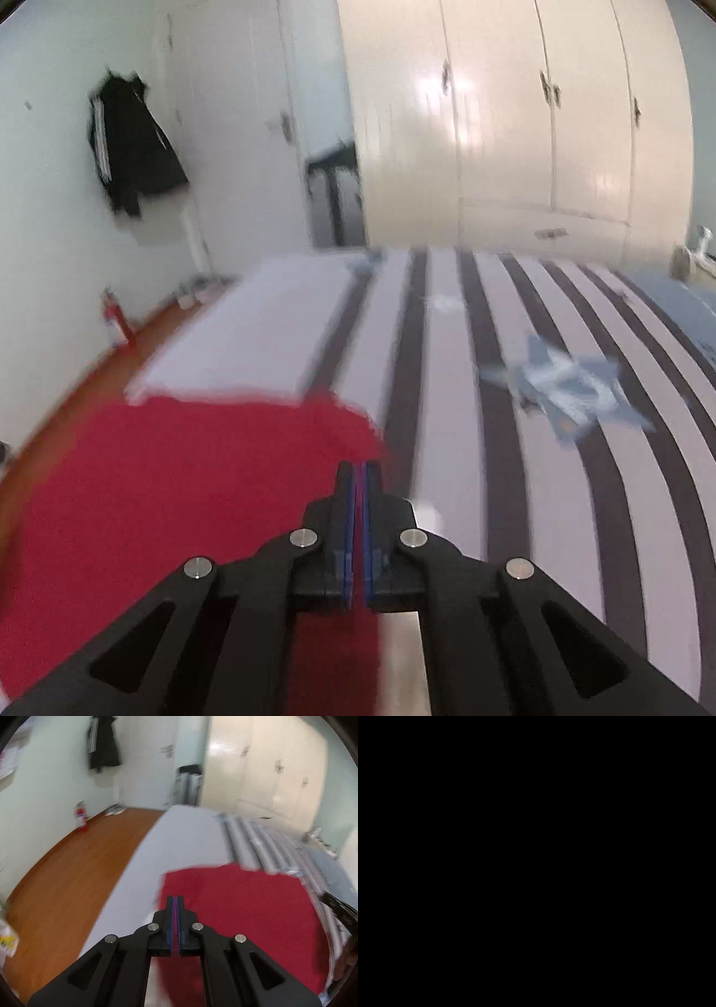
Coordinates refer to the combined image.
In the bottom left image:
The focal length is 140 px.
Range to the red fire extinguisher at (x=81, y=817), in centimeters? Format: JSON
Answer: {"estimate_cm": 126.6}
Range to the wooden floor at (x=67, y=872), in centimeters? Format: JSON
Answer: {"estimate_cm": 88.7}
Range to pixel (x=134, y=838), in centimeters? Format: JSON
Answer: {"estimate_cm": 136.8}
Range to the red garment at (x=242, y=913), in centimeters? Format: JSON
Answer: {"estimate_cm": 15.0}
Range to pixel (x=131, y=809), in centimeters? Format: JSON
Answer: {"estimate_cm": 203.2}
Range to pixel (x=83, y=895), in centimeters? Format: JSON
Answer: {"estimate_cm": 77.7}
